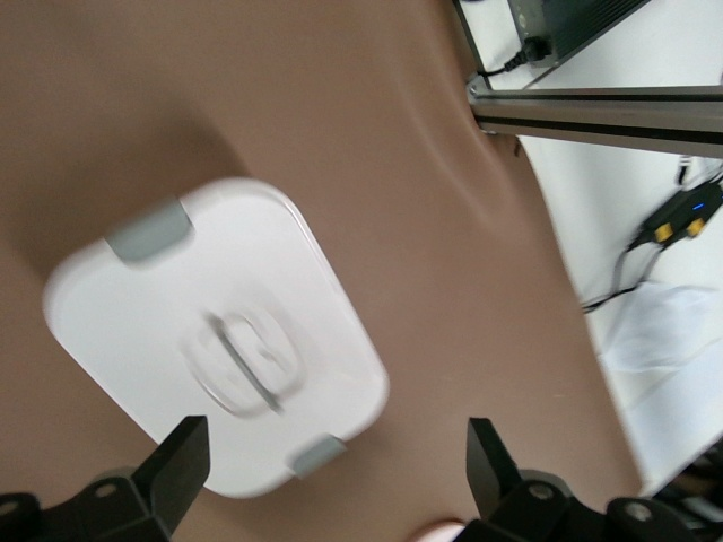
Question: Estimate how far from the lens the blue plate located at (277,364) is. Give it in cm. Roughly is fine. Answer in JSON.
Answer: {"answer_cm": null}

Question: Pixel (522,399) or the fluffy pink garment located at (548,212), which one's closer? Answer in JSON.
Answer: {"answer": null}

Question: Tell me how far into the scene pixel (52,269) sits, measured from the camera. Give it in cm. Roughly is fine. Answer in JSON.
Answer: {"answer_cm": 48}

